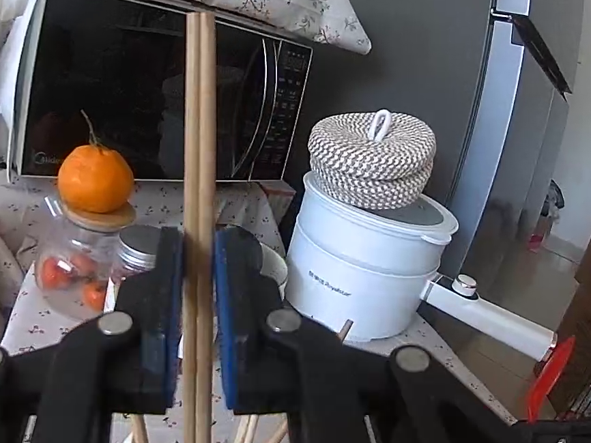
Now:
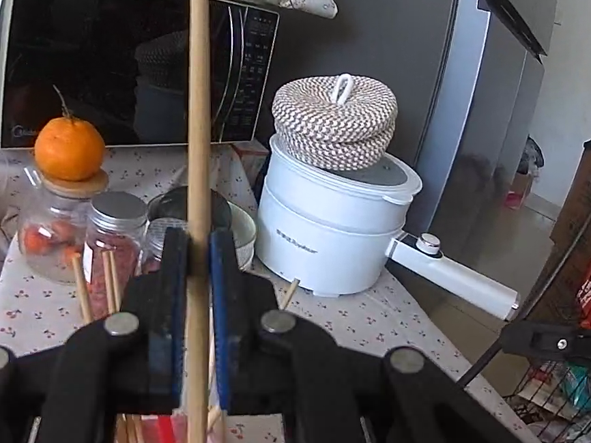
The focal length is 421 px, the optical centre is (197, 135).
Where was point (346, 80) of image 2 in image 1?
[383, 117]
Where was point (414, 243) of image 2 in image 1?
[450, 285]
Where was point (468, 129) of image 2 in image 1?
[501, 168]
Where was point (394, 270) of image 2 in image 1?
[426, 314]
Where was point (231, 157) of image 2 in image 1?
[258, 196]
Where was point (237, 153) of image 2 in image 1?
[264, 192]
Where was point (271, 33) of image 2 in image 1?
[304, 68]
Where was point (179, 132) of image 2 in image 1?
hidden
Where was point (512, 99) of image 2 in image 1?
[540, 137]
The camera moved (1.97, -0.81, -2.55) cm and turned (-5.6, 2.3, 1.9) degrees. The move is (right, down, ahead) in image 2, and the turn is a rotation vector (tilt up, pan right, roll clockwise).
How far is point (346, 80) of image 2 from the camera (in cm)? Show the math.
Same point in image 1: (383, 117)
Lens distortion: too large to triangulate
Depth ≈ 53.9 cm
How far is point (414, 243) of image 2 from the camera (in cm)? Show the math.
Same point in image 1: (450, 285)
Lens distortion: too large to triangulate
Depth ≈ 51.0 cm
